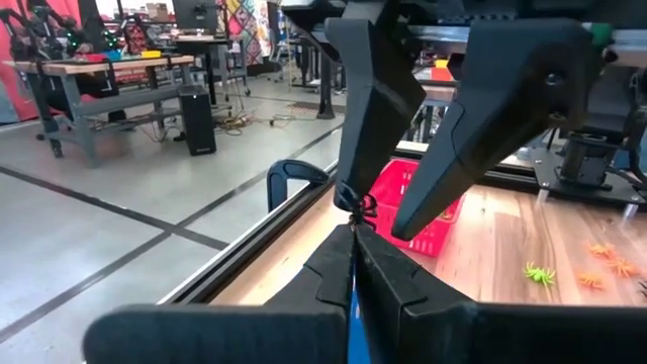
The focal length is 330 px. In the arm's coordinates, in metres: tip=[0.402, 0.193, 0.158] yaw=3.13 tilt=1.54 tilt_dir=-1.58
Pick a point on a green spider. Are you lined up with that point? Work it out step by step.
Green spider: pixel (540, 274)
Going straight down, the gripper lands: below the picture
Error right in the picture ~ 0.216 m
Error up in the picture ~ 0.190 m
Picture right, in the arm's axes = (cos(yaw), sin(yaw)) = (cos(3.13), sin(3.13)) = (-1.000, 0.012)
Picture up, in the arm's axes = (-sin(yaw), cos(yaw)) = (-0.012, -1.000)
Move = error right * picture right + error up * picture up = 0.216 * (-1.000, 0.012) + 0.190 * (-0.012, -1.000) = (-0.218, -0.187) m
Goal = tip + move = (0.402, 0.193) + (-0.218, -0.187) = (0.184, 0.006) m
Distance to move = sqrt((-0.218)**2 + (-0.187)**2) = 0.287 m
Lined up (within 0.02 m)? 0.287 >= 0.02, so no
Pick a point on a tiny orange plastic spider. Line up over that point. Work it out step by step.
Tiny orange plastic spider: pixel (623, 268)
Going straight down, the gripper lands: below the picture
Error right in the picture ~ 0.313 m
Error up in the picture ~ 0.201 m
Picture right, in the arm's axes = (cos(yaw), sin(yaw)) = (cos(3.13), sin(3.13)) = (-1.000, 0.012)
Picture up, in the arm's axes = (-sin(yaw), cos(yaw)) = (-0.012, -1.000)
Move = error right * picture right + error up * picture up = 0.313 * (-1.000, 0.012) + 0.201 * (-0.012, -1.000) = (-0.315, -0.197) m
Goal = tip + move = (0.402, 0.193) + (-0.315, -0.197) = (0.087, -0.004) m
Distance to move = sqrt((-0.315)**2 + (-0.197)**2) = 0.372 m
Lined up before the move (within 0.02 m)? 0.372 >= 0.02, so no
